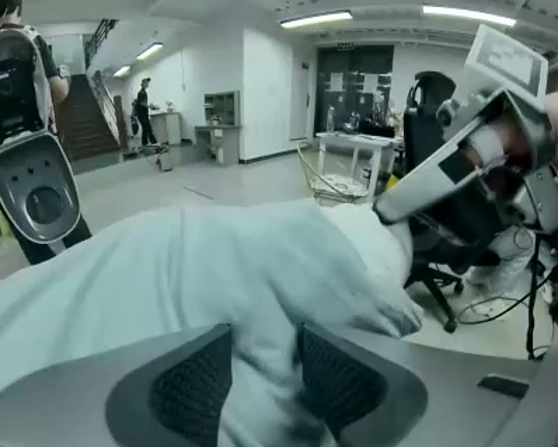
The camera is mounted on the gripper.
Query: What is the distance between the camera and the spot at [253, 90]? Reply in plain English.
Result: Relative to the camera, the spot at [253, 90] sits at a depth of 3.34 m.
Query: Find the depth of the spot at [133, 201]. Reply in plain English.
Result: From the lens, the spot at [133, 201] is about 2.25 m away.
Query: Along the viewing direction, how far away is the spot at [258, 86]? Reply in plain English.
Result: The spot at [258, 86] has a depth from the camera of 3.41 m.
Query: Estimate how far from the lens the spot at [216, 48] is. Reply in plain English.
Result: The range from the camera to the spot at [216, 48] is 3.06 m.
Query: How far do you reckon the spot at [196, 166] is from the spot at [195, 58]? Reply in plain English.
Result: The vector from the spot at [196, 166] to the spot at [195, 58] has a length of 2.28 m.
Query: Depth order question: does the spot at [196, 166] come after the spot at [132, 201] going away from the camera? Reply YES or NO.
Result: YES.
